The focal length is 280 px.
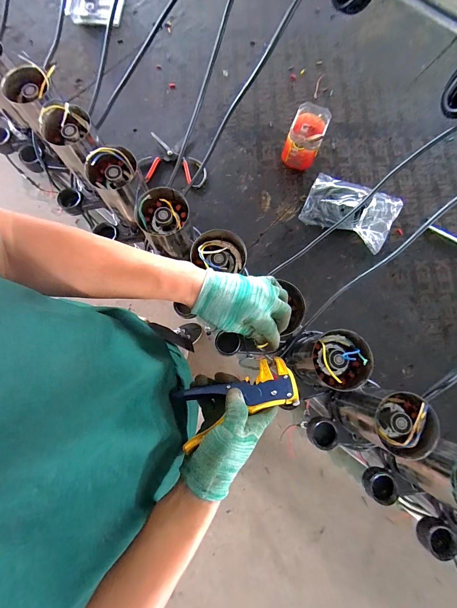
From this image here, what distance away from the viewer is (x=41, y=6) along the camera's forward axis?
75.4 cm

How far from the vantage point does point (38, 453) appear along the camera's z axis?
17.8 cm

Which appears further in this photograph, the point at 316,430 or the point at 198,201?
the point at 198,201

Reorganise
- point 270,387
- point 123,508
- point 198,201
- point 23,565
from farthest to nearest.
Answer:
point 198,201 → point 270,387 → point 123,508 → point 23,565

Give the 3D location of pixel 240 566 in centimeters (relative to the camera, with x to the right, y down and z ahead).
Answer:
(5.3, 114.7, 120.1)

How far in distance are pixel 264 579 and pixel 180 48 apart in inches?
75.74

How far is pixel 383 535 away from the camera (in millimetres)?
1222

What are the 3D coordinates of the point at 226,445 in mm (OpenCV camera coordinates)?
(-2, 158, 308)

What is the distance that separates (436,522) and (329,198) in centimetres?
66.5

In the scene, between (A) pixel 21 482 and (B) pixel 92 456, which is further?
(B) pixel 92 456

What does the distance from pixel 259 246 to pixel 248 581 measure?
140.0 cm

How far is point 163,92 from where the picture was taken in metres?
0.74

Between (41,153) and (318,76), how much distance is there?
0.74 metres

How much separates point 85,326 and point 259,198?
1.727 ft

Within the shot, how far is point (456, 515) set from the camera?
0.49 metres

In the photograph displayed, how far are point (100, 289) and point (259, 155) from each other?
54.3cm

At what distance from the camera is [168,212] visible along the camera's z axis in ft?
1.57

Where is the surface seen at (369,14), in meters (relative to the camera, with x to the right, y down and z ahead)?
(0.402, -0.829, 0.788)

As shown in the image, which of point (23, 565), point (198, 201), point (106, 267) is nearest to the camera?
point (23, 565)

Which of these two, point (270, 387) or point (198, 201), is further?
point (198, 201)

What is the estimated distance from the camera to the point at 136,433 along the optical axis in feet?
0.92

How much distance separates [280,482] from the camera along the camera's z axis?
49.52 inches

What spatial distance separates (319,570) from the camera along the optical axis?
1.12 metres
